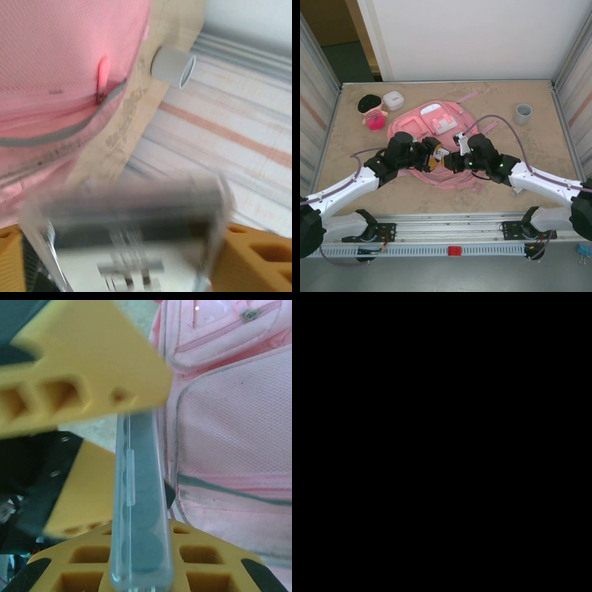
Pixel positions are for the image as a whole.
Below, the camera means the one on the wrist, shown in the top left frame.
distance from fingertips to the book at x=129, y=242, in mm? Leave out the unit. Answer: 24
